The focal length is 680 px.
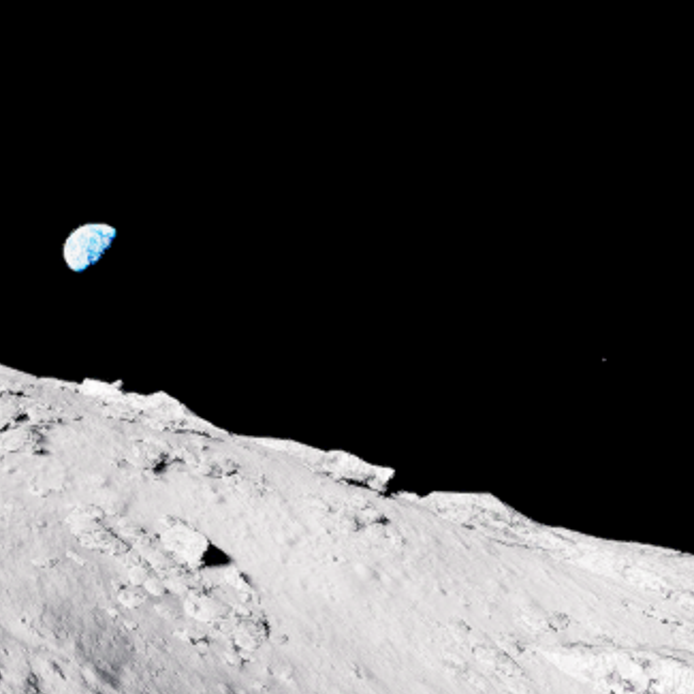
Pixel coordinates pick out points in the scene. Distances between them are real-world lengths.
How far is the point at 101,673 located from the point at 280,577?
13.2 metres

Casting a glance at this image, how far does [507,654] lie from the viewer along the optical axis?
34645 mm

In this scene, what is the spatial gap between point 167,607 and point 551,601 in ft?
78.7

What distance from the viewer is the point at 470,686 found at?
1230 inches

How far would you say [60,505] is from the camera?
3105 cm

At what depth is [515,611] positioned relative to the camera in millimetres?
39178

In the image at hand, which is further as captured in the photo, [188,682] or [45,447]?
[45,447]

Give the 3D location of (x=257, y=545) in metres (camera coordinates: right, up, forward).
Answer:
(-4.90, -9.99, 35.50)

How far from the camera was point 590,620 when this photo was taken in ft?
136

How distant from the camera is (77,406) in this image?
154ft

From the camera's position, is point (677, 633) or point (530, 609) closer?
point (530, 609)

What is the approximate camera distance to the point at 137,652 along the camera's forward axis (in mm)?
23385

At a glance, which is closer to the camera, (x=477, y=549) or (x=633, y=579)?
(x=477, y=549)

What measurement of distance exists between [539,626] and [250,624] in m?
16.9

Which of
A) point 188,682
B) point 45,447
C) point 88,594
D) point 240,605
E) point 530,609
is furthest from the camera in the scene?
point 530,609

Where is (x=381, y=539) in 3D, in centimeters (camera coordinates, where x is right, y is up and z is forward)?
(149, -1105, 4192)

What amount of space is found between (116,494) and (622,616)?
1150 inches

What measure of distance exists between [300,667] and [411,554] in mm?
15057

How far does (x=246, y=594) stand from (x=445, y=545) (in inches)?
685

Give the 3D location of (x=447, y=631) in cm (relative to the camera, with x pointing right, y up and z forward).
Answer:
(427, -1328, 3499)

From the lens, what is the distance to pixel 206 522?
117ft

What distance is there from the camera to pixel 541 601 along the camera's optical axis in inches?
1646

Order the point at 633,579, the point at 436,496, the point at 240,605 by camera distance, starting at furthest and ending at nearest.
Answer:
1. the point at 436,496
2. the point at 633,579
3. the point at 240,605
